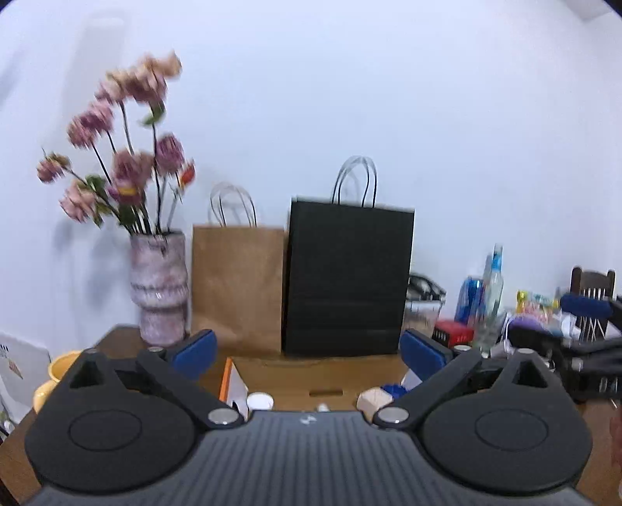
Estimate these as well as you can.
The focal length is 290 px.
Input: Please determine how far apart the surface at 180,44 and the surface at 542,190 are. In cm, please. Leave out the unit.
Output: 119.7
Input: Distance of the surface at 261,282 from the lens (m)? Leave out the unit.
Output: 0.603
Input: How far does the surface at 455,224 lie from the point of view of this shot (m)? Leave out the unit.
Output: 0.718
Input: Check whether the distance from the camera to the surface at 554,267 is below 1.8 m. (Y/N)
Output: Y
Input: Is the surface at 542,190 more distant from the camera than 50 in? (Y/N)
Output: N
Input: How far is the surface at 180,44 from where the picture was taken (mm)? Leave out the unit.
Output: 540
